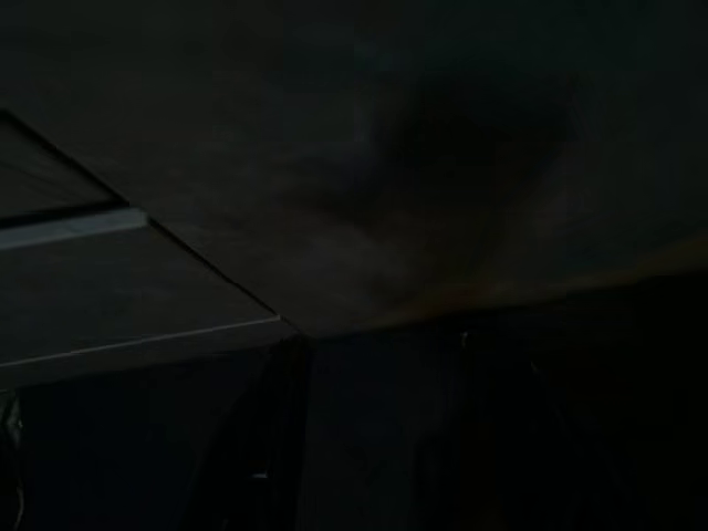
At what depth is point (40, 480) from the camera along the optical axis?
673 millimetres

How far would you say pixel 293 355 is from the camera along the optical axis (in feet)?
0.326

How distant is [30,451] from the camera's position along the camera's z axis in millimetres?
673
